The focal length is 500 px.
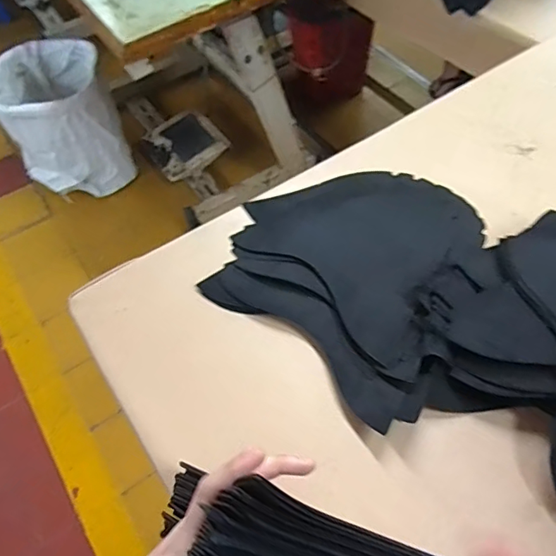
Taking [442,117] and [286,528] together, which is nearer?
[286,528]

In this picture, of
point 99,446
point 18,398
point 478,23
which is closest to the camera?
point 478,23

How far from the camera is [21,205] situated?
1690mm

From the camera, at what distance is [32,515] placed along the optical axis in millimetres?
1165

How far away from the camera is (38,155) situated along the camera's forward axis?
61.91 inches

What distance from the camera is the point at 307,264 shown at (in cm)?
58.4

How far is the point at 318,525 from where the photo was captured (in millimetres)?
236

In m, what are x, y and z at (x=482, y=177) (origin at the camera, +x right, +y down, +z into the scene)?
(0.267, -0.129, 0.669)

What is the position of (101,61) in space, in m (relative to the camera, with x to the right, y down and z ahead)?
(-0.536, -0.651, 1.594)

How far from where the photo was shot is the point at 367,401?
485mm

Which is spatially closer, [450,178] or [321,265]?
[321,265]

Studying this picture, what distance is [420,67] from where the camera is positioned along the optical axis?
1.94 meters

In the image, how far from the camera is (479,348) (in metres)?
0.48

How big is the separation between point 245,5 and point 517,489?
1.02 meters

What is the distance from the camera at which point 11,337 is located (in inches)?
57.12

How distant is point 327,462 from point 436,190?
1.216ft

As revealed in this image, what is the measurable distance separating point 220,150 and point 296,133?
30.8 centimetres

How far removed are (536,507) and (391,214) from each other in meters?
0.35

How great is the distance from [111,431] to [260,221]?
2.871 feet

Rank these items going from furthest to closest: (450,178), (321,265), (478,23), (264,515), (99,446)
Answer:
(99,446)
(478,23)
(450,178)
(321,265)
(264,515)

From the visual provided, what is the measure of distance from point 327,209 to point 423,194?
121 millimetres

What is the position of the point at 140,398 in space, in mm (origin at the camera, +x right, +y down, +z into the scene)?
(-144, 127, 519)

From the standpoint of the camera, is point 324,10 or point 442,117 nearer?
point 442,117
